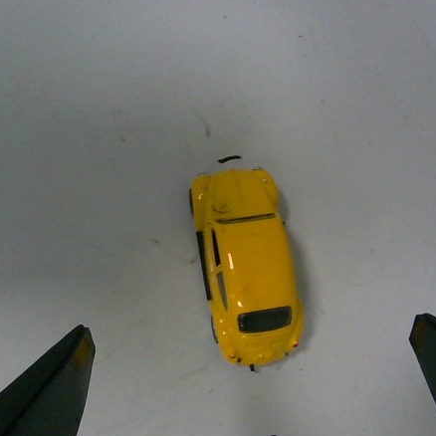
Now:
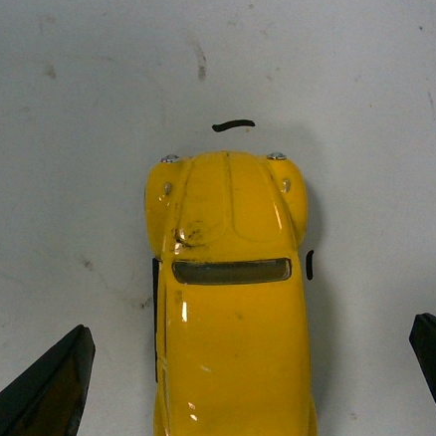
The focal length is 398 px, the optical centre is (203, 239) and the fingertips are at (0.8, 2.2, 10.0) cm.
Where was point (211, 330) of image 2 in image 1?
[241, 247]
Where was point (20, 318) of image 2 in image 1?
[120, 276]
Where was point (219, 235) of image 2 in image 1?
[236, 205]
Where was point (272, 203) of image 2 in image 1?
[260, 188]
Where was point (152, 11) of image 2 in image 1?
[176, 103]
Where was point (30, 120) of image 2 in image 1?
[114, 165]
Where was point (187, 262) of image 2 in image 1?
[222, 219]
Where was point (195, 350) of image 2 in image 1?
[236, 260]
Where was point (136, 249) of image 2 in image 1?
[184, 231]
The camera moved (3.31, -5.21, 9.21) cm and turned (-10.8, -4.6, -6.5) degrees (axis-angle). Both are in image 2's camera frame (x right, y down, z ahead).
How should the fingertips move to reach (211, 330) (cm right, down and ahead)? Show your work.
Match in image 1: (241, 247)
Lens distortion: small
Corrected for the turn = (241, 247) rotated by (10.8, 4.6, 6.5) degrees = (277, 177)
Disparity in y = 177 - 330 = -153 px
Pixels from centre = 177 - 239 = -62 px
Depth = (focal length * move down - pixels from centre * move ahead) / disparity = (398 * (-5.21) - (-62) * 9.21) / (-153) = (-2073.58 - (-571.02)) / (-153) = -1502.56 / (-153) = 9.8 cm
Right of the camera = (x - centre x) * depth / focal length = (211 - 203) * 9.8 / 398 = 0.2 cm
Down from the camera = (y - centre y) * depth / focal length = (330 - 239) * 9.8 / 398 = 2.2 cm
Offset = (right, down, depth) - fingertips = (0.2, 2.2, 9.8) - (0.8, 2.2, 10.0) = (-0.6, 0.0, -0.2) cm
Would closing now pinch that exact spot? yes
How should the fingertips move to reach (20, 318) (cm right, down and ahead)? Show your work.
Match in image 1: (120, 276)
Lens distortion: small
Corrected for the turn = (120, 276) rotated by (10.8, 4.6, 6.5) degrees = (153, 193)
Disparity in x = 153 - 20 = 133 px
Pixels from centre = 153 - 203 = -50 px
Depth = (focal length * move right - pixels from centre * move ahead) / disparity = (398 * 3.31 - (-50) * 9.21) / 133 = (1317.38 - (-460.5)) / 133 = 1777.88 / 133 = 13.4 cm
Right of the camera = (x - centre x) * depth / focal length = (20 - 203) * 13.4 / 398 = -6.2 cm
Down from the camera = (y - centre y) * depth / focal length = (318 - 239) * 13.4 / 398 = 2.7 cm
Offset = (right, down, depth) - fingertips = (-6.2, 2.7, 13.4) - (0.8, 2.2, 10.0) = (-7.0, 0.5, 3.4) cm
Would closing now pinch that exact spot? no
